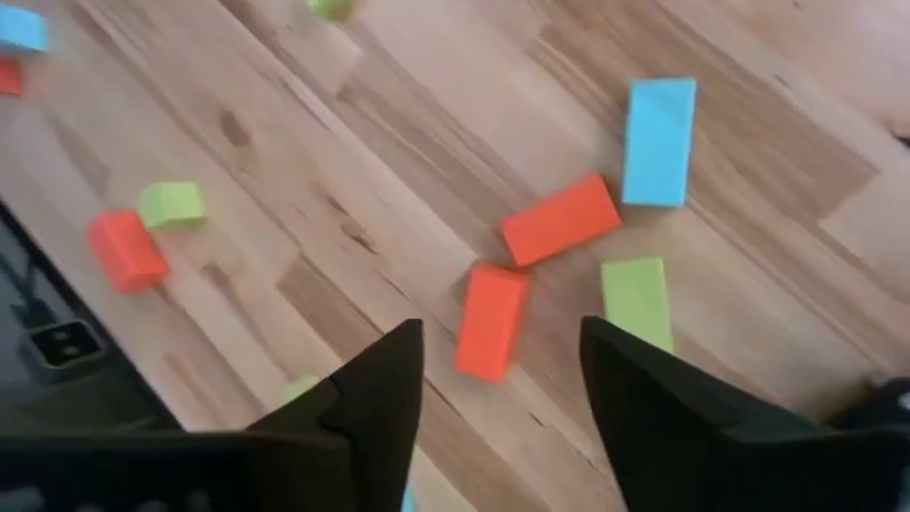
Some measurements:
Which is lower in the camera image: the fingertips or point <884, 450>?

point <884, 450>

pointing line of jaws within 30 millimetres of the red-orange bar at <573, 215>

no

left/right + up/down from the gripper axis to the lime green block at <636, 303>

73 millimetres right, 44 millimetres down

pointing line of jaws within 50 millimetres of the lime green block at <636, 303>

no

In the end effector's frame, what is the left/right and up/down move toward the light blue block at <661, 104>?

85 millimetres right, 47 millimetres up

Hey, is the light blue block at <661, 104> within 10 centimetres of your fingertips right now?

no

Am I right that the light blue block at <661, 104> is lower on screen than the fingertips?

no

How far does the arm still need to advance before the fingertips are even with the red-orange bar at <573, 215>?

approx. 141 millimetres

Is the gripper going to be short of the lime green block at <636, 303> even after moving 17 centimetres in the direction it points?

no

